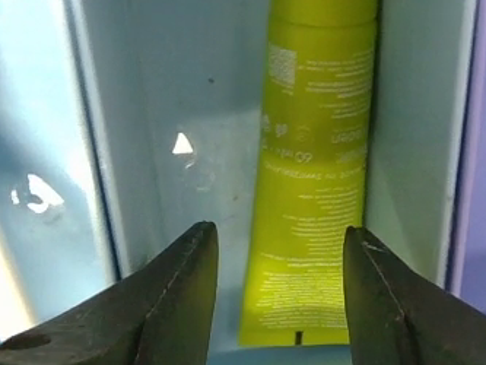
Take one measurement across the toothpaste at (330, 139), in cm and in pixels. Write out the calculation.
Actual span ≈ 3.3 cm
Opposite edges: (261, 133), (368, 143)
Span in the image = √((368 - 261)² + (143 - 133)²) = 107 px
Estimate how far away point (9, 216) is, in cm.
18.2
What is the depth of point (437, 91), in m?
0.132
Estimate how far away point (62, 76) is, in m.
0.166
